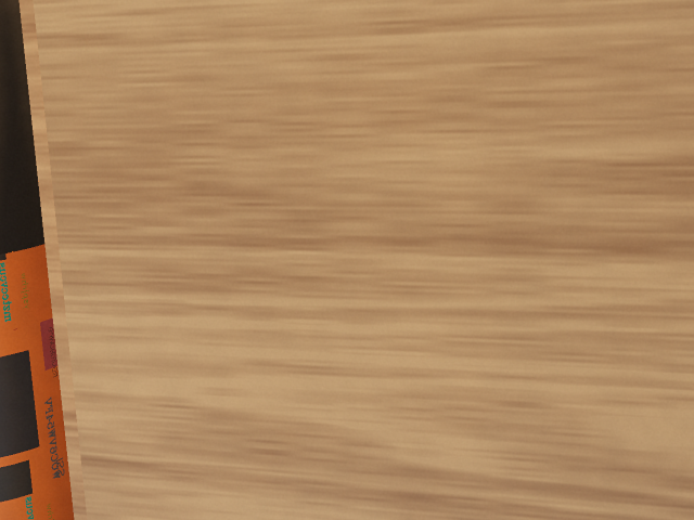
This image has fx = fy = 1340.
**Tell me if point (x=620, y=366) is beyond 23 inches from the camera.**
no

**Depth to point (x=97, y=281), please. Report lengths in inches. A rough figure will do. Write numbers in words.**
fifteen inches

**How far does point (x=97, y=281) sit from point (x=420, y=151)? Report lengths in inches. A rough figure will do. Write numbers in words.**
four inches

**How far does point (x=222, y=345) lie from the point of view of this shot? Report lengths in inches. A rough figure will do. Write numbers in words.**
fifteen inches

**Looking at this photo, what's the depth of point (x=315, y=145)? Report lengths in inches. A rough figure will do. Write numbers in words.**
fourteen inches

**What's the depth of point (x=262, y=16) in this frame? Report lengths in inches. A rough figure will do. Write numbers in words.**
fourteen inches

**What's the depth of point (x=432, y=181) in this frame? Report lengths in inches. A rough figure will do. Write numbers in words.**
fourteen inches

